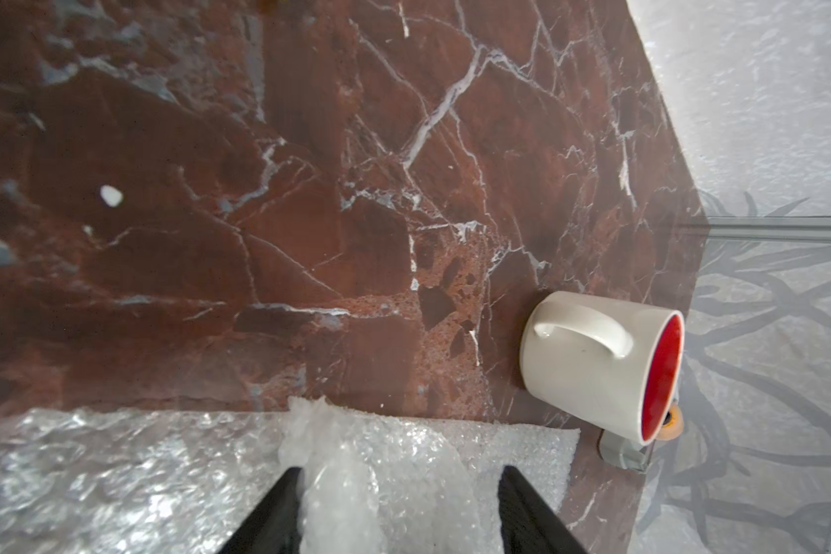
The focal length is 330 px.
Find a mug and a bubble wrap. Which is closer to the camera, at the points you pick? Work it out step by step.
Mug: at (602, 348), depth: about 20.2 cm
Bubble wrap: at (105, 500), depth: about 10.6 cm
Comparison: 10.6 < 20.2
Answer: bubble wrap
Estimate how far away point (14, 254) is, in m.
0.086
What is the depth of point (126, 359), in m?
0.104
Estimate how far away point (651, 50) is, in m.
0.341
